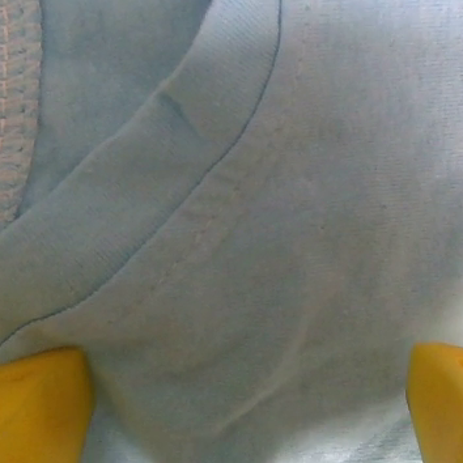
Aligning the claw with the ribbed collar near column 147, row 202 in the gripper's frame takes 2 centimetres left and 3 centimetres up.
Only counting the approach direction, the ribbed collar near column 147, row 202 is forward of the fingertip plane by 1 centimetre.
